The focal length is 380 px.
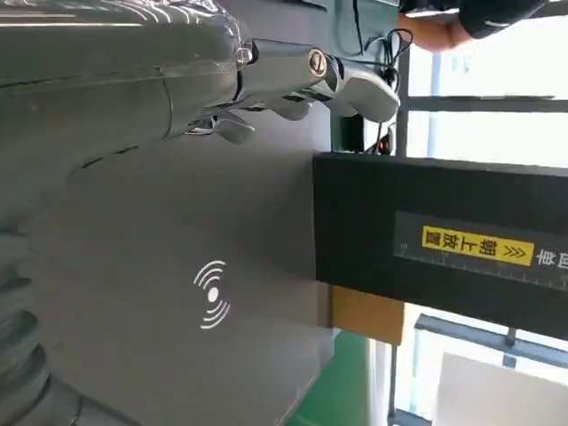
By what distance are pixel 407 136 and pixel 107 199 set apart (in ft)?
6.855

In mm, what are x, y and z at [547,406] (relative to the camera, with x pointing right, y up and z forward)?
(975, -721, 1346)

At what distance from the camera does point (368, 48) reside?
1.647 ft

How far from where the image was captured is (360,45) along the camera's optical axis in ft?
1.556

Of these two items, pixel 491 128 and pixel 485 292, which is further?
pixel 491 128

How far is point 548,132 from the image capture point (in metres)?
1.685

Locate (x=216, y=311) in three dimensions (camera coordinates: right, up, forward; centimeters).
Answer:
(-5.0, -7.2, 28.1)

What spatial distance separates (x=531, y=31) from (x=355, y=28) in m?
1.661

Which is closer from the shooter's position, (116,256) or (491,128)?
(116,256)

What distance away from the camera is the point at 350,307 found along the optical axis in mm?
465

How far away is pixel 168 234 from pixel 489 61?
199.6cm

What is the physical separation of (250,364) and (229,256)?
0.108 m

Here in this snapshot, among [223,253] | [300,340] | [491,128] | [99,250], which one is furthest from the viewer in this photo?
[491,128]

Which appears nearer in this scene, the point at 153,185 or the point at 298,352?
the point at 153,185

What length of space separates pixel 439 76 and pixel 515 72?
0.347 metres

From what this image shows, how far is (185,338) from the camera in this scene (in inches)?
10.11

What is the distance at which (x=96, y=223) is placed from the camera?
0.192m

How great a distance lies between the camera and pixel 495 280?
12.10 inches

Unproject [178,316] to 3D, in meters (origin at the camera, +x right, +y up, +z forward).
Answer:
(-0.068, -0.067, 0.250)

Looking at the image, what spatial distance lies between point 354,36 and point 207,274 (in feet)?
1.141

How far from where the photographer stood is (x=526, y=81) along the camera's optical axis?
1.689 m

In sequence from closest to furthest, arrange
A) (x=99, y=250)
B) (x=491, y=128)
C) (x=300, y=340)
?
1. (x=99, y=250)
2. (x=300, y=340)
3. (x=491, y=128)

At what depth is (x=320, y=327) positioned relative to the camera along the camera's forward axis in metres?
0.449
